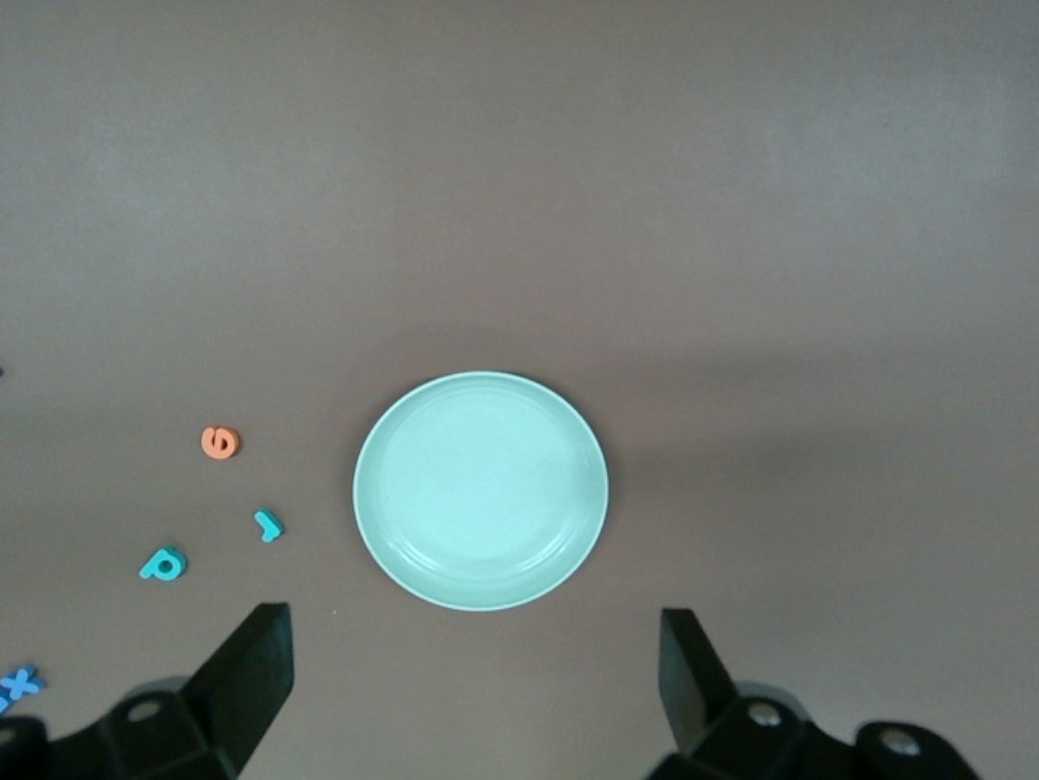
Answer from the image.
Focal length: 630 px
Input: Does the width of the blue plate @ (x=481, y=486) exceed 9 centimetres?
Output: Yes
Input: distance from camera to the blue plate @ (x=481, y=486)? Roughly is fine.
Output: About 51 centimetres
